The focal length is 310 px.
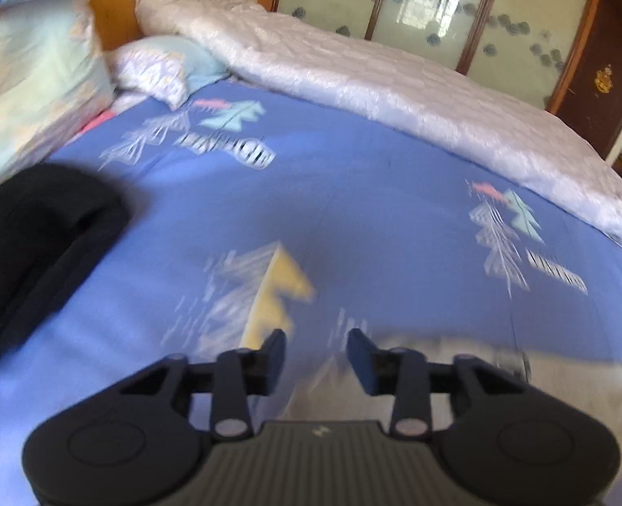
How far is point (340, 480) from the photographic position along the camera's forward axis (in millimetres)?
43

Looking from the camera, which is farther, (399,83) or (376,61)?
(376,61)

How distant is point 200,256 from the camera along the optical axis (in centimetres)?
28.1

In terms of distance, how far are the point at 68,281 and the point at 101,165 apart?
220 mm

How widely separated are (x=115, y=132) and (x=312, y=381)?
498 millimetres

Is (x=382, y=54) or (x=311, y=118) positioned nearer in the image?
(x=311, y=118)

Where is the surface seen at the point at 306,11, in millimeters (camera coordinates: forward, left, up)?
(1487, 44, 1545)

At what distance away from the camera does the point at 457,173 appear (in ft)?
1.745

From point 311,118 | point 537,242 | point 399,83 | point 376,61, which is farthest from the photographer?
point 376,61

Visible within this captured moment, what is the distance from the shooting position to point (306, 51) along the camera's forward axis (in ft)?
2.517

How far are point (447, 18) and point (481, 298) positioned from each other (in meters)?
1.899

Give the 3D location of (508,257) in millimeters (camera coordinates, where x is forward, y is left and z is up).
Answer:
(383, -294, -4)

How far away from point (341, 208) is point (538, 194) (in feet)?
1.847

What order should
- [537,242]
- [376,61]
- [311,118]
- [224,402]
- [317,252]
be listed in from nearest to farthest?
[224,402]
[317,252]
[537,242]
[311,118]
[376,61]

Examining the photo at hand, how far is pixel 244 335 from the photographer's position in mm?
235

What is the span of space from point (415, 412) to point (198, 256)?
0.259m

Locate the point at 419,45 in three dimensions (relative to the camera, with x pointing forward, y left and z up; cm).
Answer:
(148.8, -66.0, 130.9)

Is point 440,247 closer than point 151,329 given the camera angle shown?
No

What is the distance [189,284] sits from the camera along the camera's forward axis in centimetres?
25.7

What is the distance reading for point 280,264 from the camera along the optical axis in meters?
0.294

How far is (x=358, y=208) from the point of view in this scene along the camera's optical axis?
0.379 metres

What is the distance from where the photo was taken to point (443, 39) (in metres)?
1.412

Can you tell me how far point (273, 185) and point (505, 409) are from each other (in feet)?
1.182
